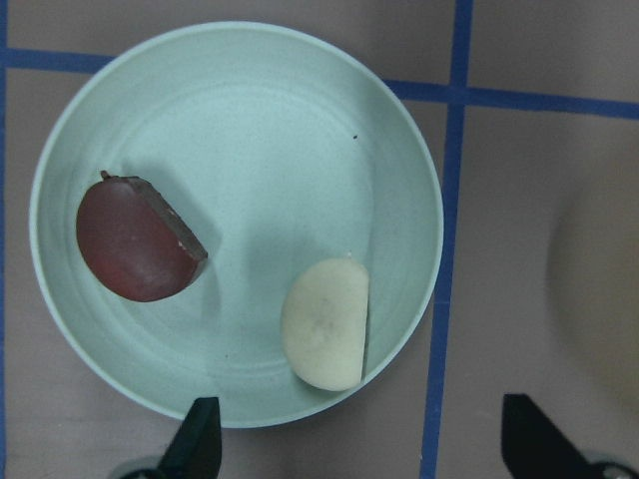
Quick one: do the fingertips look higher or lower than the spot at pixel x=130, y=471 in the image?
higher

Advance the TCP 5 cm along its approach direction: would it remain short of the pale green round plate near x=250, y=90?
yep

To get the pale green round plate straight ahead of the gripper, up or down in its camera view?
up

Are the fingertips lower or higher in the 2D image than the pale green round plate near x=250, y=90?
lower

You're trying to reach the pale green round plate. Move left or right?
left

